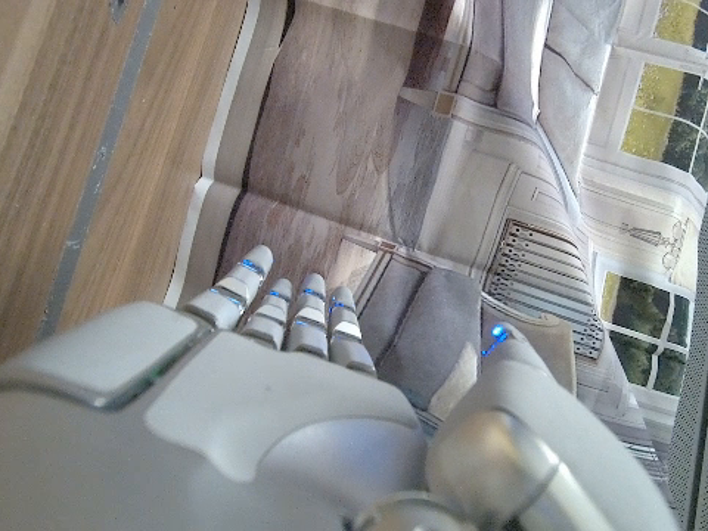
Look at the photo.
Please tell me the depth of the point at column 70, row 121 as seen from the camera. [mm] approx. 195 millimetres
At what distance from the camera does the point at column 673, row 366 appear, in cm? approx. 56.2 centimetres
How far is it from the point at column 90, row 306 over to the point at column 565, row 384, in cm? approx. 55.7 centimetres
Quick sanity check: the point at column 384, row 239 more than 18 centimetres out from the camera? yes
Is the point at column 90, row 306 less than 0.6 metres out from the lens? yes
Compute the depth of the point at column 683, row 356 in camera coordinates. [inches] approx. 22.2 inches
